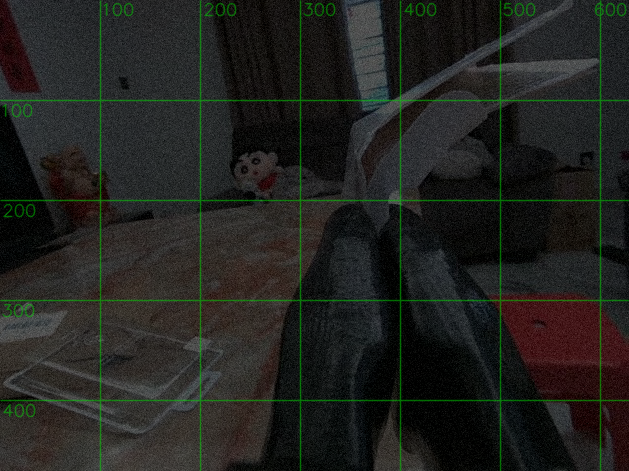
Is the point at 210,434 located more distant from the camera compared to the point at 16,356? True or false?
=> false
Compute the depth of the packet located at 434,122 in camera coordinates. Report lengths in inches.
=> 3.5 in
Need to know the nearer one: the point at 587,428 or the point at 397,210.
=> the point at 397,210
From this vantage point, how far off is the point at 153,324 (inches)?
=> 19.2 in
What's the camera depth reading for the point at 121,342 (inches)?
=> 17.3 in
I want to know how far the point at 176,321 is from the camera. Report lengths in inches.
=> 19.2 in
